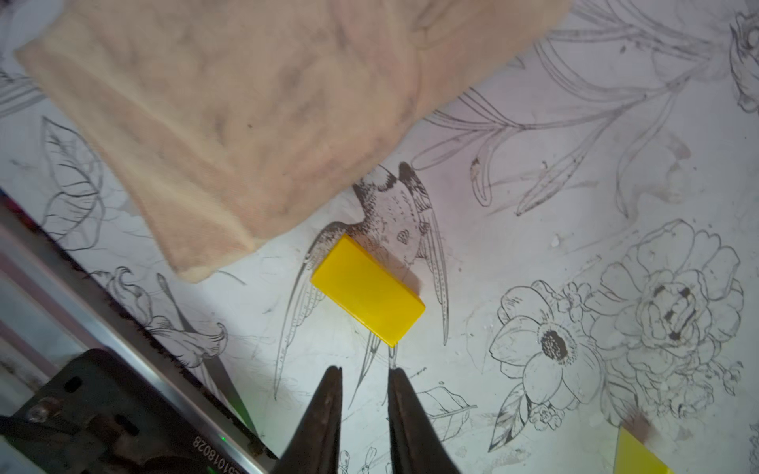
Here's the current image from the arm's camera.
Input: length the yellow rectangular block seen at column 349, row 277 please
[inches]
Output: 2.3
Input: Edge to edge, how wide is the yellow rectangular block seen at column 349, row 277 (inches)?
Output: 1.2
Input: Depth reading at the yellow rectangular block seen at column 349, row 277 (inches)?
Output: 5.6
